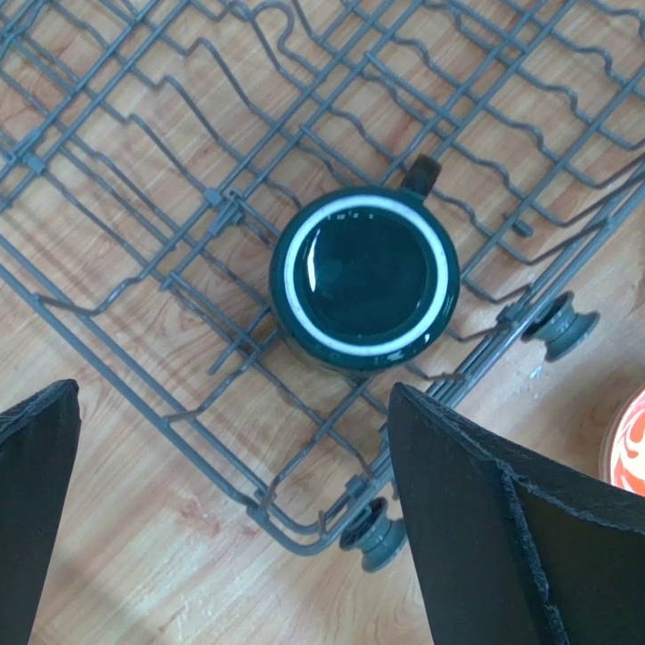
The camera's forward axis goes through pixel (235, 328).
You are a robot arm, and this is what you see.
Prompt: Assuming camera axes x right, y down, z forward, what's the position vector of the mug with respect to the gripper fingertips, in metres?
Response: (0.056, -0.040, 0.103)

